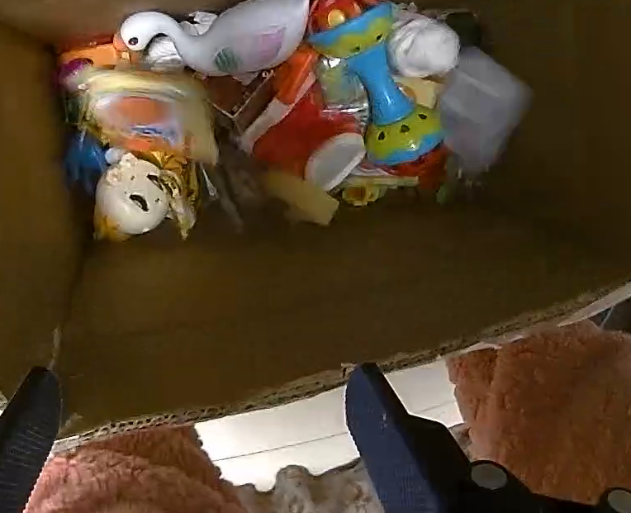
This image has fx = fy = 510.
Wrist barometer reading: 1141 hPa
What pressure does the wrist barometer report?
The wrist barometer reports 1141 hPa.
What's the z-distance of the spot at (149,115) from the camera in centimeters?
approx. 34.4 cm
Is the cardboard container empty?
No, it holds many items
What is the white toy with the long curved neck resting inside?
A cardboard box
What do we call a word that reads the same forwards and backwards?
A word that reads the same in both directions is called a palindrome.
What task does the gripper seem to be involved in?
Picking up or sorting assorted items
